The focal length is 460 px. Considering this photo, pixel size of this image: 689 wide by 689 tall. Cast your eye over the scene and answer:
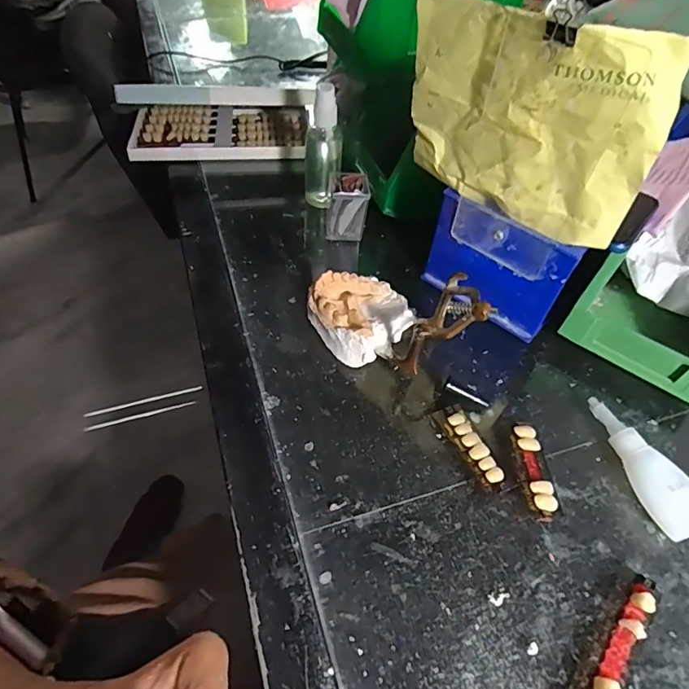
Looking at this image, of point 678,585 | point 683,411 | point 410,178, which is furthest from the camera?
point 410,178

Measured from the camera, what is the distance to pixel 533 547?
10.51 inches

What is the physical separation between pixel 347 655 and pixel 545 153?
0.29m

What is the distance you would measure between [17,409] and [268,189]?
1.04 meters

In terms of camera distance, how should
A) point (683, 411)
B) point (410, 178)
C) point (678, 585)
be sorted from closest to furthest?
1. point (678, 585)
2. point (683, 411)
3. point (410, 178)

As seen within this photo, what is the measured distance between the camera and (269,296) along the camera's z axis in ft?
1.23

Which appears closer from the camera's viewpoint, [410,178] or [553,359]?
[553,359]

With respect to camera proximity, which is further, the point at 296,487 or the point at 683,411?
the point at 683,411

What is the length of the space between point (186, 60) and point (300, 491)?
687 millimetres

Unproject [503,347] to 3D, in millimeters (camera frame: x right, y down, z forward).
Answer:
(120, 2, 357)

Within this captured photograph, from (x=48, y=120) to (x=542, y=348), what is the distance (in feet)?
9.15

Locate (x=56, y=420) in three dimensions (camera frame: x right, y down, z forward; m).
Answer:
(-0.740, 0.195, 1.160)

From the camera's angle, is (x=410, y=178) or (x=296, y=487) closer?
(x=296, y=487)

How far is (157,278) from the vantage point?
4.839 ft

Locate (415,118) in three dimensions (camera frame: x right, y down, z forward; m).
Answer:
(0.049, -0.157, 0.318)

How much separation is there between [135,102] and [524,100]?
0.40 meters

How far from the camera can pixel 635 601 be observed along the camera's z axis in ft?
0.81

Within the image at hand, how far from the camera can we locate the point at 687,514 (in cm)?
27.0

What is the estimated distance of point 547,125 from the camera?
260mm

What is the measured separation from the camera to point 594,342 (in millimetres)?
337

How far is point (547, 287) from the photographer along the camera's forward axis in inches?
12.69

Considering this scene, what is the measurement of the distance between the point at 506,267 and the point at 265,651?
0.912 feet

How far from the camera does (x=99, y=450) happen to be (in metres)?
1.10
